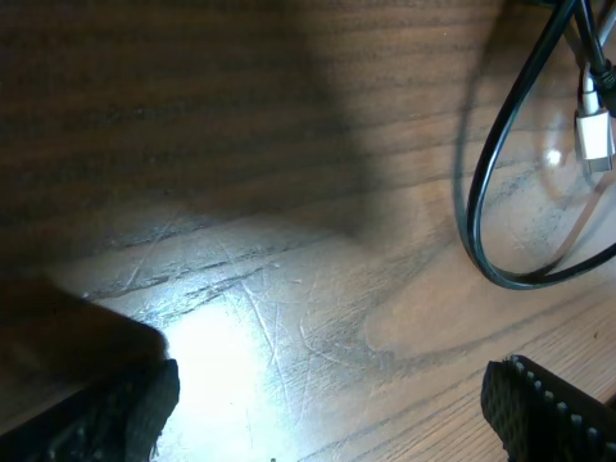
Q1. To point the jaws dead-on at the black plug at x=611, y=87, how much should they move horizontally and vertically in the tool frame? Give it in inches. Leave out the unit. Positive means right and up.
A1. 3.8, 2.1

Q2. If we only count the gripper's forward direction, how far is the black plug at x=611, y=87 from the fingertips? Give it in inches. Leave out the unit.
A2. 3.0

